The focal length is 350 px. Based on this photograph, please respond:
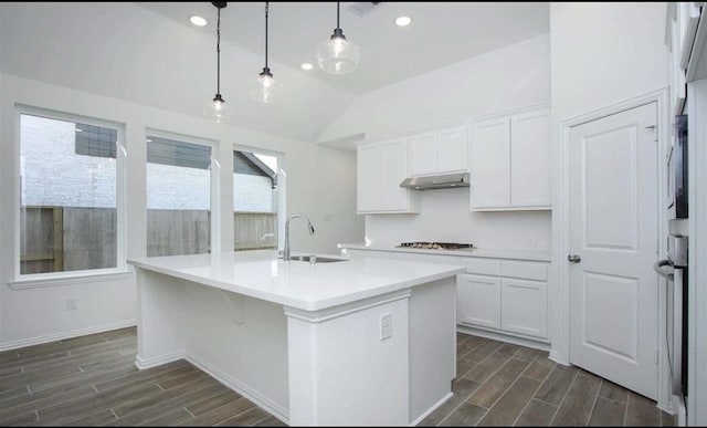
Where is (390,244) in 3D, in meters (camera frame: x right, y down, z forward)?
(0.48, 0.40, 4.52)

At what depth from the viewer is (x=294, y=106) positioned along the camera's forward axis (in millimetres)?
4105

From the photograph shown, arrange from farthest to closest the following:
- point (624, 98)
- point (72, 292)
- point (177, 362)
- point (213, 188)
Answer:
point (213, 188) > point (72, 292) > point (177, 362) > point (624, 98)

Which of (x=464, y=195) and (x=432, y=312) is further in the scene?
(x=464, y=195)

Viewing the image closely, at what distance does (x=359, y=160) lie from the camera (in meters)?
4.66

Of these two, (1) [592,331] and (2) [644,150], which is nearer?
(2) [644,150]

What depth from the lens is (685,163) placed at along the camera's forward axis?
123cm

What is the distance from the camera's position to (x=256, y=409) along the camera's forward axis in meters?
0.88

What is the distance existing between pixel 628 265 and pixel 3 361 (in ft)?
13.6

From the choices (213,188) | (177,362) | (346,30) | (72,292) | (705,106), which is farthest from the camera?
(213,188)

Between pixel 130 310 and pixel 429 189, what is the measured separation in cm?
348

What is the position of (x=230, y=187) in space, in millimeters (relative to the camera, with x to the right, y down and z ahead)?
(-1525, -328, 4324)

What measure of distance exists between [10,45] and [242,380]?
1815mm

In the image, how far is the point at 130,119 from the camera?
350 cm

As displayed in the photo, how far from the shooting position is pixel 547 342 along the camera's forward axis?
279 centimetres

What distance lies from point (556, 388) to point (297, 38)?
47.3 inches

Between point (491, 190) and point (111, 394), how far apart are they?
10.6 ft

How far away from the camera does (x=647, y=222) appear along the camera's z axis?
4.52 ft

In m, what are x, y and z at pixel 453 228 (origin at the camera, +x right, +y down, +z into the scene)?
(1.15, 0.17, 4.03)

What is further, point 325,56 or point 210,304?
point 210,304

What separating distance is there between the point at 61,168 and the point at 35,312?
1.28 m

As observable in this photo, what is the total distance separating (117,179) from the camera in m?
3.52

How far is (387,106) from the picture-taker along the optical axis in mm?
2936
